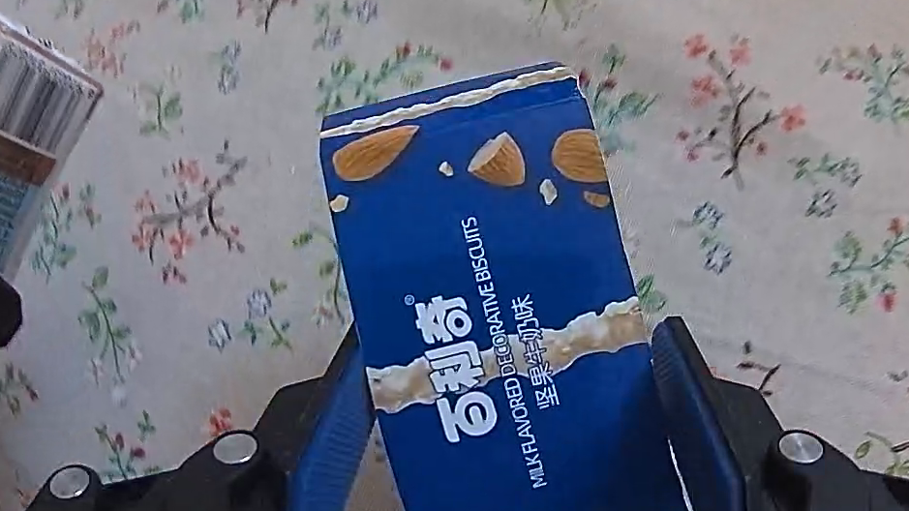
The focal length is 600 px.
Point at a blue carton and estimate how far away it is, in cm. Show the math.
Location: (473, 216)
Endpoints: (364, 356), (634, 291)
Apparent span = √((634 - 364)² + (356 - 291)²) = 278 px
Actual span ≈ 5.4 cm
Distance from the camera = focal length · actual span / apparent span = 600 · 5.4 / 278 = 11.7 cm
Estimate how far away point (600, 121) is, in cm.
21.6
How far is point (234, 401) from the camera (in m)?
0.176
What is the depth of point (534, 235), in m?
0.117
